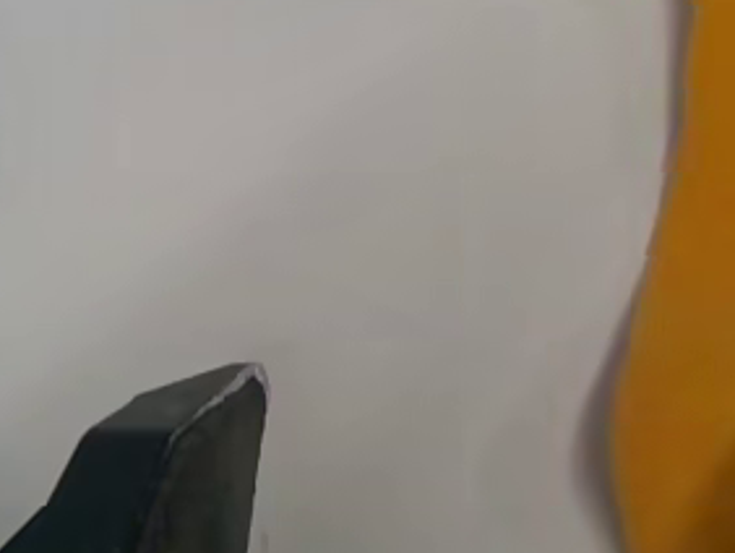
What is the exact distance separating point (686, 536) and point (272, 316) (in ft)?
0.177

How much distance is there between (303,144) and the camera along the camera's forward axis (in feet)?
0.462

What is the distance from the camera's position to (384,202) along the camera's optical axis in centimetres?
13.7

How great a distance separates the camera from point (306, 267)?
0.129m

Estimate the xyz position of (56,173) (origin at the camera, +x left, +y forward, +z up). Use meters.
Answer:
(0.038, 0.132, 0.013)

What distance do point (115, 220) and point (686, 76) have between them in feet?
0.288

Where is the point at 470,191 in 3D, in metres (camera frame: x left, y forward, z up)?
(-0.014, 0.140, 0.011)

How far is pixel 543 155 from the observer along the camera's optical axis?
5.72 inches

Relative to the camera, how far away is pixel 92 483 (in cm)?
7.4

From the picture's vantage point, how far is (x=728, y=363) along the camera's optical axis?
12.0 cm

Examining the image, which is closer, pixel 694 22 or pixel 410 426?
pixel 410 426

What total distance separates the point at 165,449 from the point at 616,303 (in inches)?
2.91

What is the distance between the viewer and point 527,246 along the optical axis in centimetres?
13.5

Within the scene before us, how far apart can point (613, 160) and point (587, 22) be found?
2.9 cm

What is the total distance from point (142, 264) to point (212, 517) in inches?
1.97

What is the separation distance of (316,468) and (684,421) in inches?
1.67

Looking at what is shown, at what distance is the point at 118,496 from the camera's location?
0.234 feet

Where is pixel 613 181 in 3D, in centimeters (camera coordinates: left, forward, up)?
(-3.5, 14.4, 1.4)

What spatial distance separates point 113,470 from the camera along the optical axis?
0.074m

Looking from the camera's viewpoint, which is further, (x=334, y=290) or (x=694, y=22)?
(x=694, y=22)
